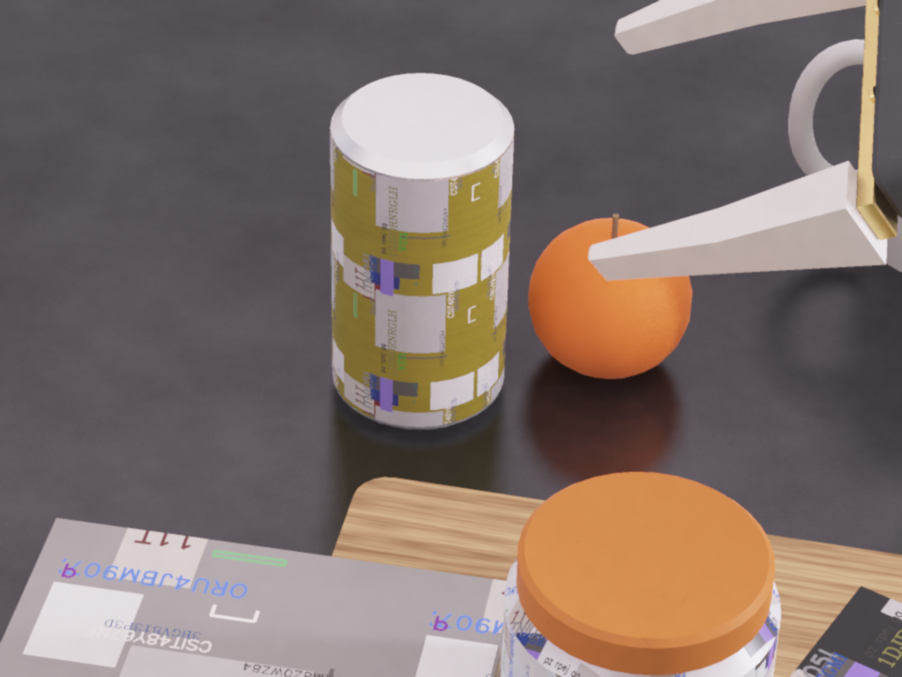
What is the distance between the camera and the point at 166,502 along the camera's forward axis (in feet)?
3.23

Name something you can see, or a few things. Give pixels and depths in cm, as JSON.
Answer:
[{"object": "can", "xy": [420, 249], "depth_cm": 96.4}]

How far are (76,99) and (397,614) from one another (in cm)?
37.8

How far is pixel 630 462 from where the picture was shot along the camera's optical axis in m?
1.01

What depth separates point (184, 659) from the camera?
0.89m

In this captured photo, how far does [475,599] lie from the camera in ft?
3.00

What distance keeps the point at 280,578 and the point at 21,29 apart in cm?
41.3

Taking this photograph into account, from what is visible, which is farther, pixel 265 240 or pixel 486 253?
pixel 265 240

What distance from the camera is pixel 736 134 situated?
1.18 m

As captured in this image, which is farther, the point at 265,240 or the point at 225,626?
the point at 265,240

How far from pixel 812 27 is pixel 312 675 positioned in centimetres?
49.7

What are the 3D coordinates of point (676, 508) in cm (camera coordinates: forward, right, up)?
(82.8, 6.9, -5.2)

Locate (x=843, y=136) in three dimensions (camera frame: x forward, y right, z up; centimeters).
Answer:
(118.3, 17.2, 8.8)

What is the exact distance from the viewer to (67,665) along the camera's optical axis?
34.90 inches

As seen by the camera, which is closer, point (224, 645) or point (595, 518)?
point (595, 518)

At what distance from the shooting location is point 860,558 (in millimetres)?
969

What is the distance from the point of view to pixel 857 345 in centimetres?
106.7

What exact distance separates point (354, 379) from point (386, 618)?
0.13 metres
